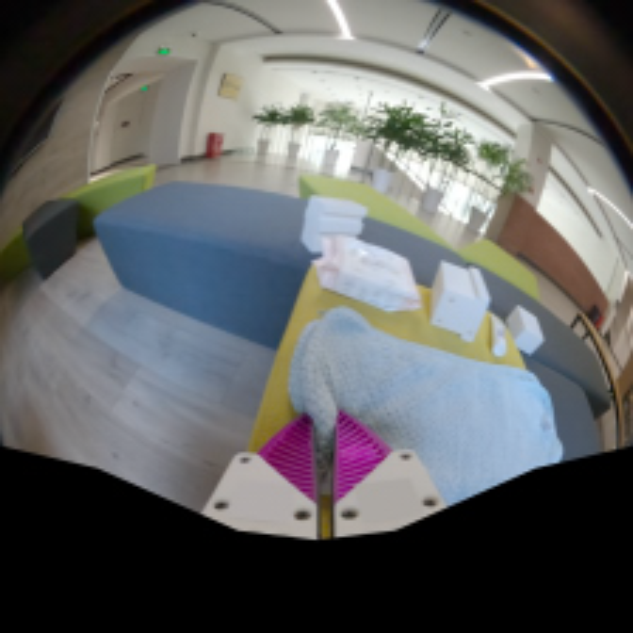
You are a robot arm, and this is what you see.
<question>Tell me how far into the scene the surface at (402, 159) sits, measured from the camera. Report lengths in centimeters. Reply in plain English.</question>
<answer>The camera sees the surface at (402, 159) at a depth of 395.8 centimeters.</answer>
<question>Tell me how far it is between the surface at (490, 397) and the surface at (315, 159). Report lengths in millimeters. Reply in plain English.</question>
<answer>The actual distance between the surface at (490, 397) and the surface at (315, 159) is close to 6562 millimeters.</answer>
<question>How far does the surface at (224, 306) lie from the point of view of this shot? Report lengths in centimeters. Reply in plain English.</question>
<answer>The camera is separated from the surface at (224, 306) by 67.8 centimeters.</answer>
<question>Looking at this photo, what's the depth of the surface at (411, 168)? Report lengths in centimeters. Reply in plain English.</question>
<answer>The depth of the surface at (411, 168) is 401.9 centimeters.</answer>
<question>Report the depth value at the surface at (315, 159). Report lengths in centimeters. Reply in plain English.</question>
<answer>The camera is separated from the surface at (315, 159) by 537.5 centimeters.</answer>
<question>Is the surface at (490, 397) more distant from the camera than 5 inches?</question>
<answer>yes</answer>
